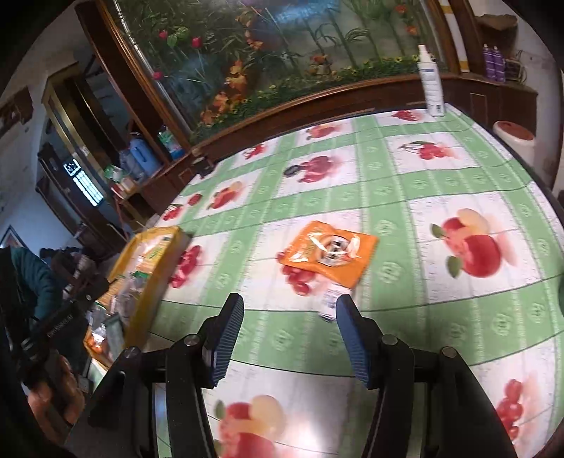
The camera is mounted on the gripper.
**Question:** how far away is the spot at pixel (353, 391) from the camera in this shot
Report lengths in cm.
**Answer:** 13.3 cm.

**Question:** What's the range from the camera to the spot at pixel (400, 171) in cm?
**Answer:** 27.5 cm.

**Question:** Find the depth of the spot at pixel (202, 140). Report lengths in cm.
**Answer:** 131.2 cm.

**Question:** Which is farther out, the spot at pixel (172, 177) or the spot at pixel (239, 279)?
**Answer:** The spot at pixel (172, 177).

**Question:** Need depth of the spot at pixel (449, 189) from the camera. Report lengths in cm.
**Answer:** 21.7 cm.

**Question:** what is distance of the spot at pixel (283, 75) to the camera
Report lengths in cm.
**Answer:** 96.8 cm.

